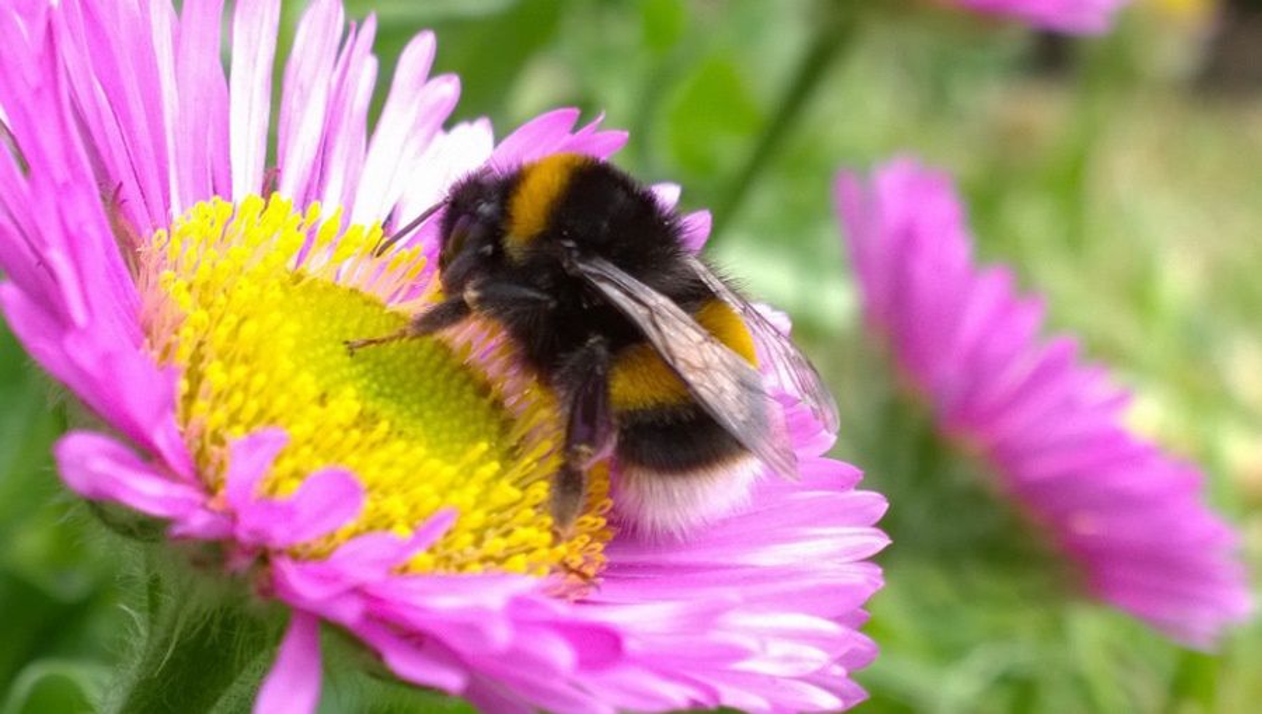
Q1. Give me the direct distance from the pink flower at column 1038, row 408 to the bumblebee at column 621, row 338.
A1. They're about 5.5 cm apart.

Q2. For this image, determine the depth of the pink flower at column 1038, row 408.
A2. 13.6 cm or so.

